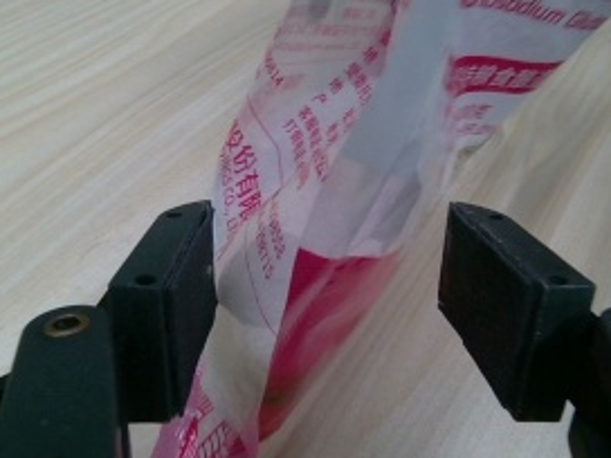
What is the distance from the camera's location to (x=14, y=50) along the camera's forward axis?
0.240m

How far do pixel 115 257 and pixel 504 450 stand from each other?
14.4 cm

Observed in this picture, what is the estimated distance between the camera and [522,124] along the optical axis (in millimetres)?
249

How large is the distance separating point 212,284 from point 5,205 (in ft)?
0.422

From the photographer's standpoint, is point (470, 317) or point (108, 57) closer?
point (470, 317)

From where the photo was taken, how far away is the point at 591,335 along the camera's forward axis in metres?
0.075

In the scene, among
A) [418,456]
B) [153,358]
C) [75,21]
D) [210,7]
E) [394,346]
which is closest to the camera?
[153,358]

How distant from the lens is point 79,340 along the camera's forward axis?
0.221 feet

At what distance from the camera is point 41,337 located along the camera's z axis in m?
0.068

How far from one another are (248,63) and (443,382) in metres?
0.182

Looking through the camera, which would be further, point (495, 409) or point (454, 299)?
point (495, 409)

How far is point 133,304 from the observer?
74 millimetres

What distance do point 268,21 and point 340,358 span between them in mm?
204

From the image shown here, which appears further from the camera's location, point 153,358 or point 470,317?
point 470,317

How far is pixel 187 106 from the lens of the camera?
228 millimetres

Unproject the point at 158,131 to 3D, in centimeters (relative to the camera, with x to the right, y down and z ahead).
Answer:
(-6.5, -4.3, 21.6)

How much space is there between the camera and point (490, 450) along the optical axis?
148mm

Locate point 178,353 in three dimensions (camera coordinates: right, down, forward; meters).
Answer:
(-0.020, 0.020, 0.077)

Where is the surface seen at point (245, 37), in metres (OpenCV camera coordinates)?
(-0.033, -0.105, 0.269)

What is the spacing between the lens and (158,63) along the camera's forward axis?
0.806ft

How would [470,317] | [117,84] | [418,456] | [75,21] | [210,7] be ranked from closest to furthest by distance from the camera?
[470,317]
[418,456]
[117,84]
[75,21]
[210,7]

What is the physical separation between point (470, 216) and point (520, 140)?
16.3 cm

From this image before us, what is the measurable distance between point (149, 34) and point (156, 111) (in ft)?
0.209
